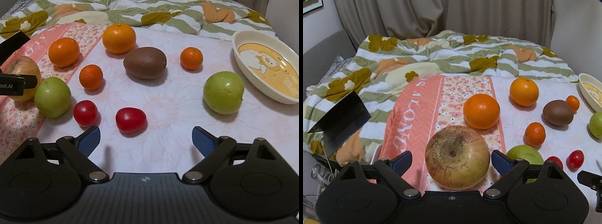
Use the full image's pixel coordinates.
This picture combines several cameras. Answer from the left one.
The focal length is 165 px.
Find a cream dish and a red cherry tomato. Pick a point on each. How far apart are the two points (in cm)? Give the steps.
Cream dish: at (275, 68), depth ≈ 25.6 cm
Red cherry tomato: at (130, 119), depth ≈ 17.9 cm
Difference in the image plane ≈ 29.0 cm
Depth difference = 25.6 - 17.9 = 7.7 cm
Distance = √(difference in the image plane² + depth difference²) = √(29.0² + 7.7²) = 30.0 cm
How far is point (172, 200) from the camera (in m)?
0.044
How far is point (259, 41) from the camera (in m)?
0.300
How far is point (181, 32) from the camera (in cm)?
60.6
